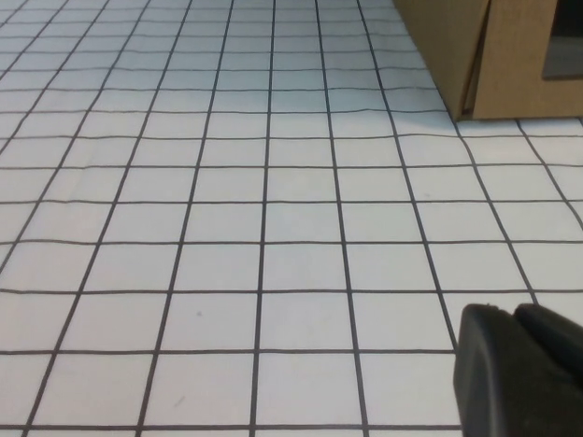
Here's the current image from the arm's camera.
The actual distance between the surface at <324, 259> and the surface at <210, 289> is close to three inches.
The camera sees the surface at <229, 381> at a depth of ten inches.
The segment joining the surface at <229, 381> and the surface at <97, 292> has a length of four inches.
In the comparison between the surface at <363, 197> and the surface at <210, 289>, the closer to the camera is the surface at <210, 289>.
The surface at <359, 152> and the surface at <414, 270> differ in depth, and the closer of them is the surface at <414, 270>.
The 3D distance between the surface at <359, 152> and the surface at <363, 197> comes to two inches.
The surface at <324, 259> lies at roughly thirteen inches from the camera.
